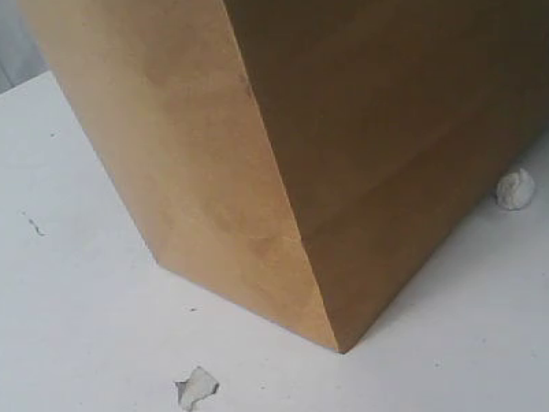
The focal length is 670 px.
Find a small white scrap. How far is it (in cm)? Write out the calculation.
Location: (197, 388)
Edge pixels: (176, 401), (210, 375)
Apparent size = √((210 - 176)² + (401 - 375)²) = 43 px
True size ≈ 2.0 cm
Depth = focal length · true size / apparent size = 670 · 2.0 / 43 = 31.2 cm
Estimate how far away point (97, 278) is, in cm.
40.9
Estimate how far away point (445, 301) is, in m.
0.326
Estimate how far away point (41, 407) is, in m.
0.341
